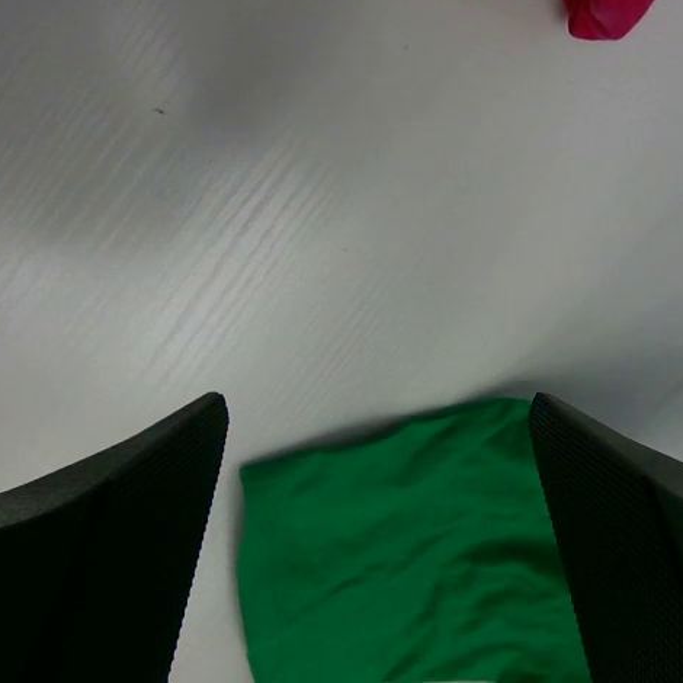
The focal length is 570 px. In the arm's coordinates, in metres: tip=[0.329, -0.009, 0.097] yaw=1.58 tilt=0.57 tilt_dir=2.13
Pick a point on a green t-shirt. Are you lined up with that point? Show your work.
Green t-shirt: at (398, 560)
Going straight down, the gripper lands at: (265, 273)
Offset right in the picture ≈ 0.057 m
Offset up in the picture ≈ -0.207 m
Picture right, in the arm's axes = (cos(yaw), sin(yaw)) = (cos(1.58), sin(1.58)) = (-0.009, 1.000)
Picture up, in the arm's axes = (-sin(yaw), cos(yaw)) = (-1.000, -0.009)
Move = offset right * picture right + offset up * picture up = 0.057 * (-0.009, 1.000) + (-0.207) * (-1.000, -0.009) = (0.206, 0.059) m
Goal = tip + move = (0.329, -0.009) + (0.206, 0.059) = (0.535, 0.050) m
Distance to move = sqrt(0.206^2 + 0.059^2) = 0.214 m
Lined up (within 0.02 m)? 0.214 >= 0.02, so no
